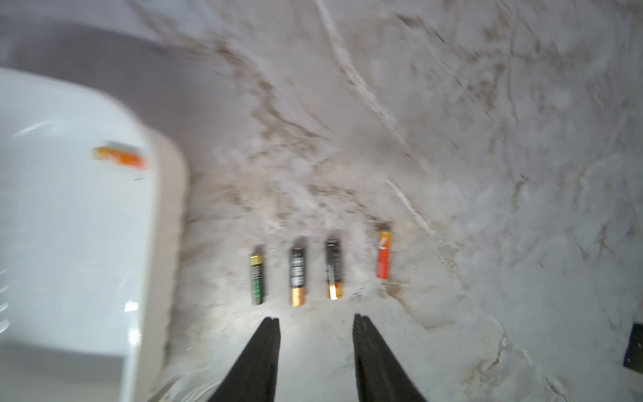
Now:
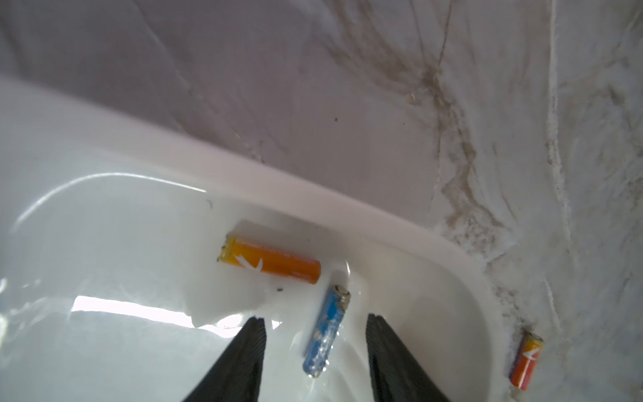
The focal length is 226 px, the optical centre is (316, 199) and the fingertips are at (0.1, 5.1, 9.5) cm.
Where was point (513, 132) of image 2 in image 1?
[303, 67]
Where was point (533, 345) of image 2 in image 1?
[382, 237]
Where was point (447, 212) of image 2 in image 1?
[260, 129]
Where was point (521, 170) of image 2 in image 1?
[322, 92]
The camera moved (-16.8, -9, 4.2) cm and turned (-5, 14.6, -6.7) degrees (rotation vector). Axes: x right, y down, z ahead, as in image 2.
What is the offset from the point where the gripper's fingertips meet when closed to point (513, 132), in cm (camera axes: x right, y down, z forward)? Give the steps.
In image 1: (303, 67)
Lens distortion: small
Corrected for the turn = (303, 67) rotated by (5, -14.6, 6.7) degrees = (259, 29)
Shift in x = 259 - 513 = -254 px
Pixels from centre = 259 - 316 = -57 px
Depth = (focal length * move right - pixels from centre * move ahead) / shift = (226 * (-16.8) - (-57) * 4.2) / (-254) = (-3796.8 - (-239.4)) / (-254) = -3557.4 / (-254) = 14.0 cm
Right of the camera ≈ 12.2 cm
Down from the camera ≈ -3.9 cm
Offset = (right, down, depth) - fingertips = (12.2, -3.9, 14.0) - (0.1, 5.1, 9.5) = (12.1, -9.0, 4.5) cm
Would closing now pinch that exact spot? no
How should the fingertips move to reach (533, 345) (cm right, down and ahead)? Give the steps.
In image 1: (382, 237)
Lens distortion: small
Corrected for the turn = (382, 237) rotated by (5, -14.6, 6.7) degrees = (319, 220)
Shift in x = 319 - 533 = -214 px
Pixels from centre = 319 - 316 = 3 px
Depth = (focal length * move right - pixels from centre * move ahead) / shift = (226 * (-16.8) - 3 * 4.2) / (-214) = (-3796.8 - 12.6) / (-214) = -3809.4 / (-214) = 17.8 cm
Right of the camera ≈ 17.1 cm
Down from the camera ≈ 10.8 cm
Offset = (right, down, depth) - fingertips = (17.1, 10.8, 17.8) - (0.1, 5.1, 9.5) = (17.0, 5.7, 8.3) cm
Would closing now pinch that exact spot? no
